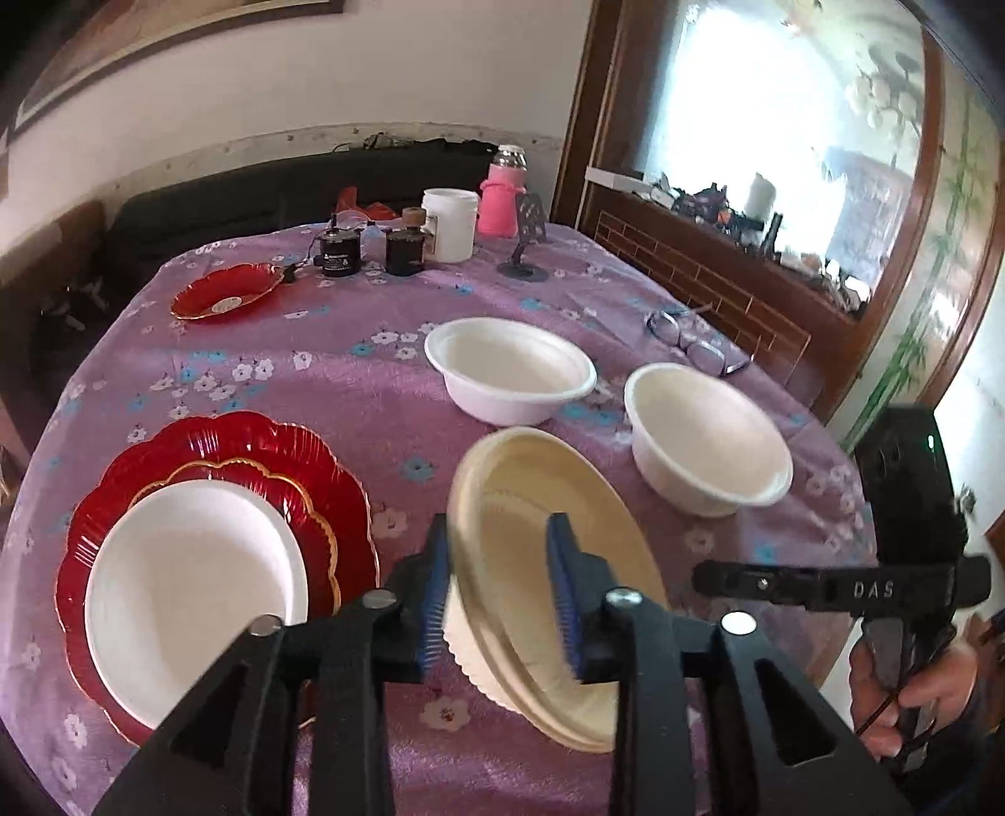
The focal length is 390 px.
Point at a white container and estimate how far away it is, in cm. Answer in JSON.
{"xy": [507, 372], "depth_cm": 33.6}
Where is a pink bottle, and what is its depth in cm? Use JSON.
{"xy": [507, 174], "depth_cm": 59.6}
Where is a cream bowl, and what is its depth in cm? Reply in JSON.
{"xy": [200, 559], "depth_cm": 15.9}
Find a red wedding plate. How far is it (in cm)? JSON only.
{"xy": [225, 290], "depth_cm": 40.8}
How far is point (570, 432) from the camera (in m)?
0.30
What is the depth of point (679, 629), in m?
0.07
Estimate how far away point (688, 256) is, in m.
1.03
